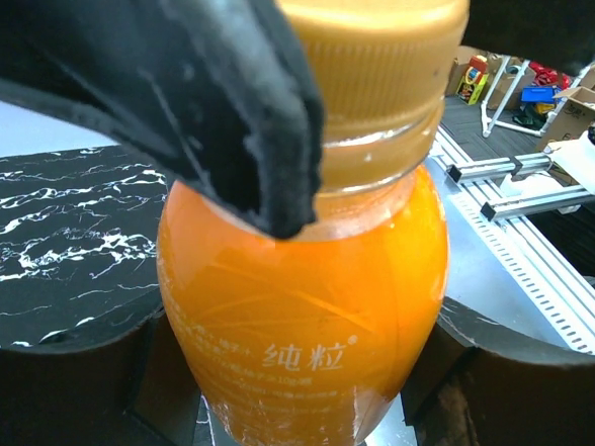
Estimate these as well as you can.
Compared with point [90, 244], is point [419, 180] farther from the camera? (Y/N) Answer: N
Depth reading at point [76, 98]? Round it. Answer: I'd say 2 in.
Work out how far point [407, 356] is from the camera's viewpoint. Round it. Answer: About 3 in from the camera.
Is point [35, 205] less than 16 in from the camera? (Y/N) Answer: N
